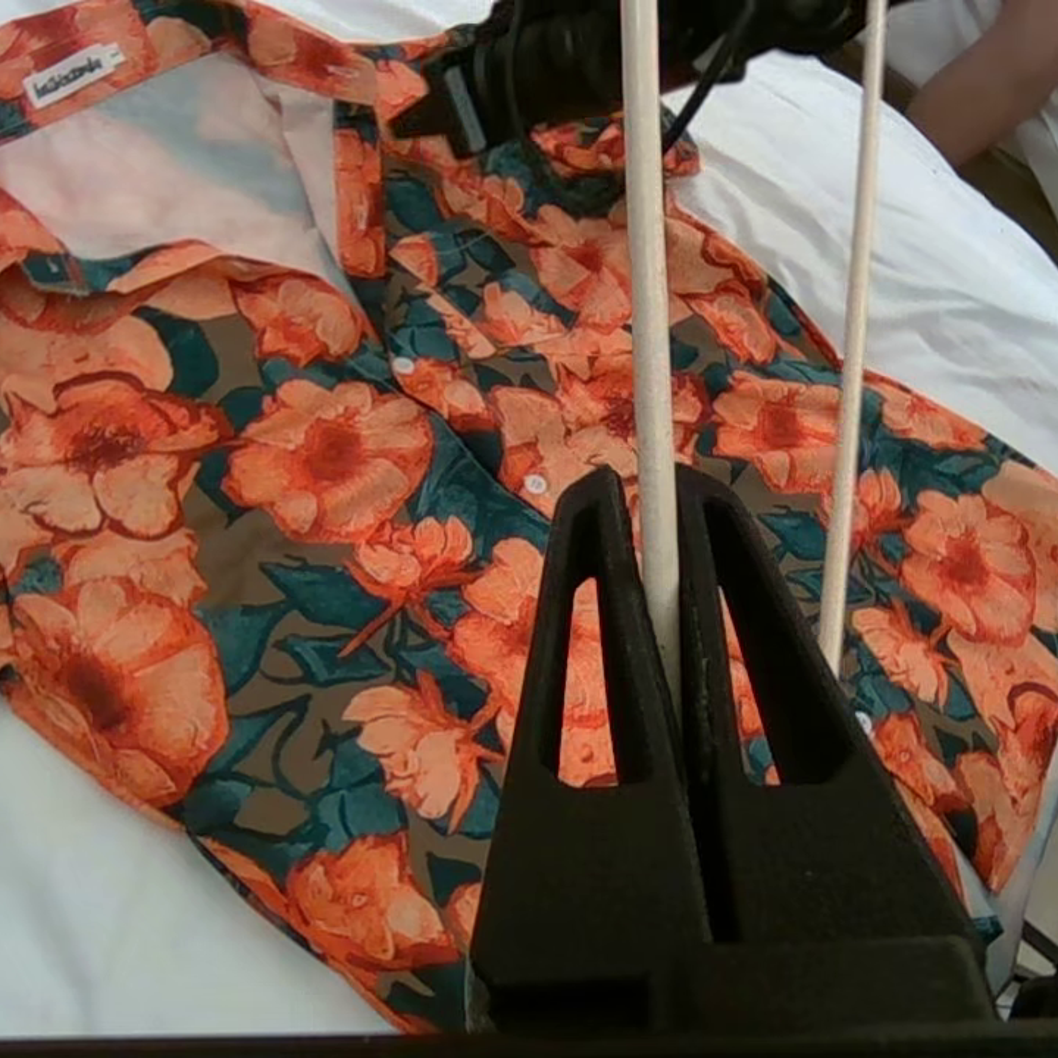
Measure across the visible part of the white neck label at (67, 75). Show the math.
Real size ~ 5.9 cm
Opposite edges: (29, 95), (121, 50)
Apparent size = sqrt((121 - 29)**2 + (95 - 50)**2) = 102 px
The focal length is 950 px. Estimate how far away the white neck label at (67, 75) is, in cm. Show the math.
Depth = focal length * real size / apparent size = 950 * 5.9 / 102 = 55.0 cm
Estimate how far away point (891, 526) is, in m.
0.570
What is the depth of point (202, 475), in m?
0.453
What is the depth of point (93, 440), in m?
0.447
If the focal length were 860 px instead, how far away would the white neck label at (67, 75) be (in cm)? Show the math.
Depth = focal length * real size / apparent size = 860 * 5.9 / 102 = 49.7 cm
